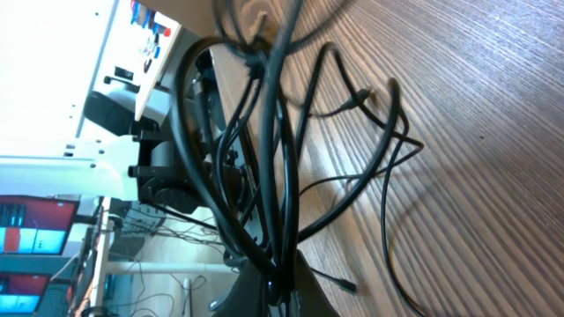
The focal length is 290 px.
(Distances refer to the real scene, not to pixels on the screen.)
range pixel x=122, y=64 to pixel x=89, y=115	538 millimeters.
3D dist pixel x=383, y=26 to pixel x=47, y=185	386 millimeters.
nearer the camera, pixel x=122, y=64 or pixel x=132, y=295	Pixel x=122, y=64.
pixel x=383, y=26 distance to camera	305 millimeters.
viewer distance to pixel x=484, y=217	196 millimeters.
pixel x=47, y=185 camera depth	286 millimeters.
depth order pixel x=89, y=115 vs pixel x=382, y=301 - farther	Pixel x=89, y=115.
